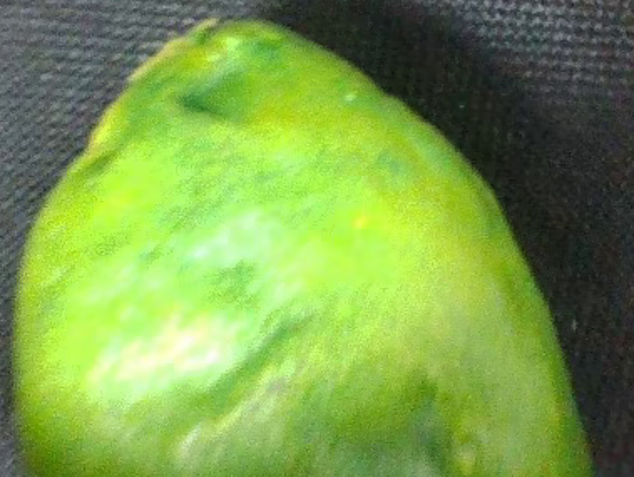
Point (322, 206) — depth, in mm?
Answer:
Somewhere near 99 millimetres.
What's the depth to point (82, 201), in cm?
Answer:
Point (82, 201) sits about 10.4 centimetres away.
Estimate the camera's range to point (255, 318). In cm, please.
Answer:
9.7 centimetres from the camera.
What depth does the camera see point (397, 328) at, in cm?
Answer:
I'd say 9.8 centimetres.
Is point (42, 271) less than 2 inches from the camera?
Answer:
nope
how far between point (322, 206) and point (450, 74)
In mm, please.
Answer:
I get 58 millimetres.
